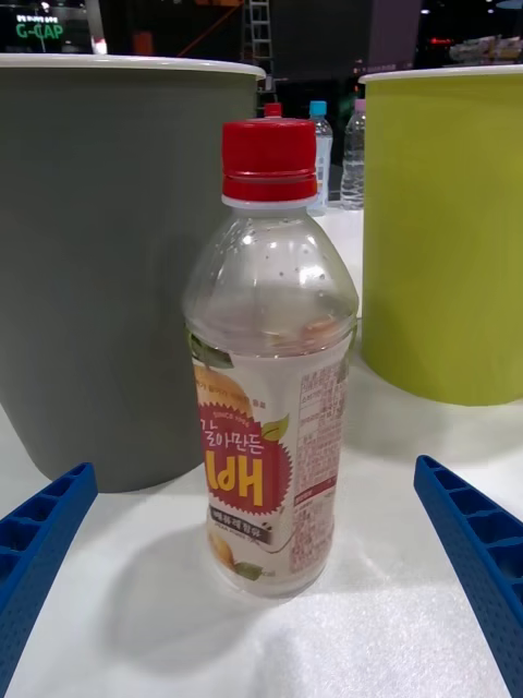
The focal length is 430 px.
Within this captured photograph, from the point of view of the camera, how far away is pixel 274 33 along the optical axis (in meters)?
3.640

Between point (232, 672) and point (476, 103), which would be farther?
point (476, 103)

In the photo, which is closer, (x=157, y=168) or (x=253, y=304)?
(x=253, y=304)

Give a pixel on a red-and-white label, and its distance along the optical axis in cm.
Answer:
[257, 464], 16.6 cm

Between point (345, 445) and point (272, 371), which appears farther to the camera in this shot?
point (345, 445)

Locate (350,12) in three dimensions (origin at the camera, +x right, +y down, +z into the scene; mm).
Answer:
(702, -2645, 3309)

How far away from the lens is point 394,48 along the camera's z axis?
3366 millimetres

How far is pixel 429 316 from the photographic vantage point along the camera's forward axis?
317 mm

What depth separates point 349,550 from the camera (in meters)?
0.236

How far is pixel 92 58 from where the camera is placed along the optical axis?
0.469 feet

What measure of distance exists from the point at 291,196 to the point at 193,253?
0.280ft

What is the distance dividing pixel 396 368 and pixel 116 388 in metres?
0.237

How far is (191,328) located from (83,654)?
0.527 ft

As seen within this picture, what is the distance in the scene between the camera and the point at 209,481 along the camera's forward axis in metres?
0.188

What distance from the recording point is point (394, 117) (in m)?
0.270

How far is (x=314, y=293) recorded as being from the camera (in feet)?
0.455

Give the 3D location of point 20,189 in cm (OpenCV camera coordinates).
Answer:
(-9.2, -6.2, 16.2)

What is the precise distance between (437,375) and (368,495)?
12.5 cm
